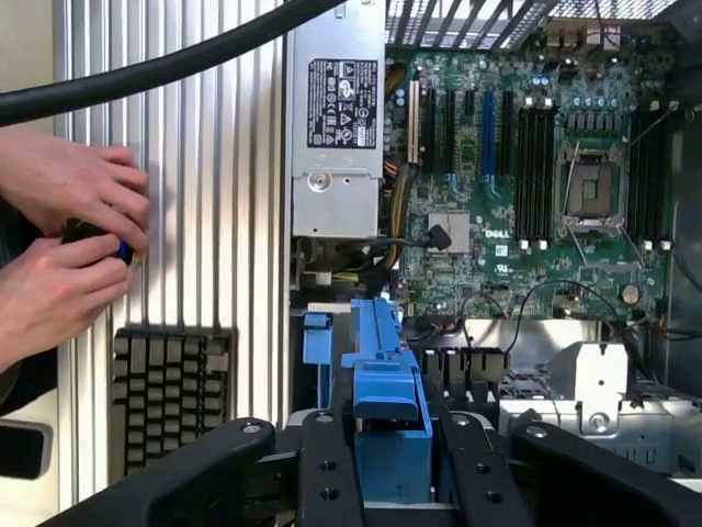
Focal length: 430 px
Question: The keyboard near [170, 396] is how far from the camera? Tell me briefly.
Answer: Looks like 458 millimeters.

Question: Please tell me the depth of the blue carrier near [389, 422] as seen from the camera. Answer in a sentence.
Answer: That's 114 millimeters.

Question: Tell me the distance from the camera to point [396, 489]. Answer in a sentence.
Answer: The camera is 112 millimeters from point [396, 489].

